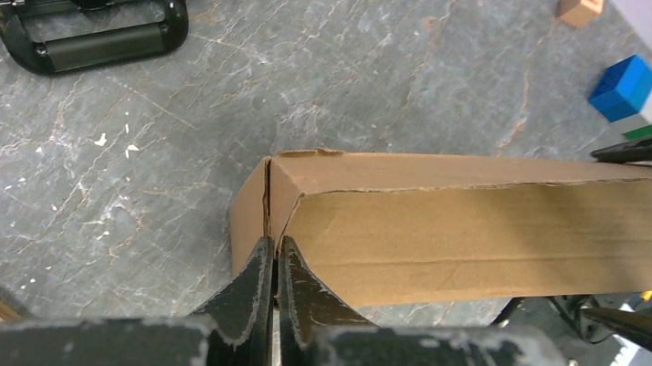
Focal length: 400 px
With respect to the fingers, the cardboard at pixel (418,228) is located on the right.
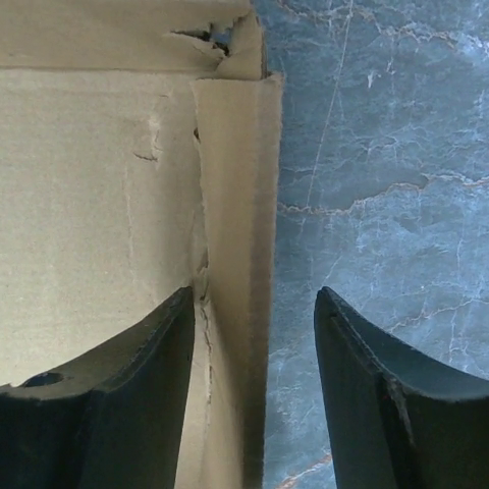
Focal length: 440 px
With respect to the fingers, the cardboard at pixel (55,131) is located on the left.
